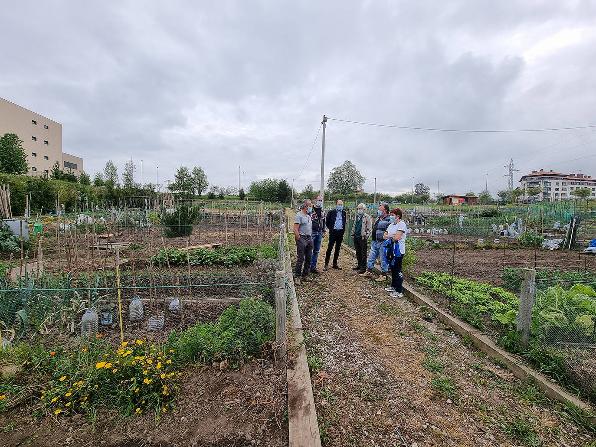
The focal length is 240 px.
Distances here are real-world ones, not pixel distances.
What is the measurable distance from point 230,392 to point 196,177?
58.6m

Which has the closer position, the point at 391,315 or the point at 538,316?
the point at 538,316

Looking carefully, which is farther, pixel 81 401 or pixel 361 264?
pixel 361 264

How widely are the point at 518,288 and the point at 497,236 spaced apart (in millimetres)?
13218

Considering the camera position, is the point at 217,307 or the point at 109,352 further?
the point at 217,307

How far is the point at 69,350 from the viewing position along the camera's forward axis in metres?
2.66

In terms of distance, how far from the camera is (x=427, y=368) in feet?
8.98

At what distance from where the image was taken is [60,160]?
47.6 m

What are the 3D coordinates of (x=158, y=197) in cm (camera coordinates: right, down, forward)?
(-1211, -230, 2059)

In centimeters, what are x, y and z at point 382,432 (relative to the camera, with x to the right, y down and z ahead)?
(70, 173, 196)

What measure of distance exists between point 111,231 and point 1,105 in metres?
48.9

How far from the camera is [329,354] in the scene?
2953 millimetres

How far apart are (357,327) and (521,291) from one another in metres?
2.05

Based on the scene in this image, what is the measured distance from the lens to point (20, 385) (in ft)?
7.33

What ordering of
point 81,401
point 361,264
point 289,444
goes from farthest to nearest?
point 361,264 → point 81,401 → point 289,444

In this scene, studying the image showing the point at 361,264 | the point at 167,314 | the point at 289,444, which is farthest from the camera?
the point at 361,264

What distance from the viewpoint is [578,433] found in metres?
1.95

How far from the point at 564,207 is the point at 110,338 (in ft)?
80.3

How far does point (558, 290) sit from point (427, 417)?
2733 millimetres

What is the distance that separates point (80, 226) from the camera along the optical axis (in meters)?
11.0

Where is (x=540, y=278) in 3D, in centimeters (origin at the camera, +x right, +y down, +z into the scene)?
(290, 66, 284)

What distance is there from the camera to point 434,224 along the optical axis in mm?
21266

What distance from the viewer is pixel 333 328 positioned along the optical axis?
3578 millimetres
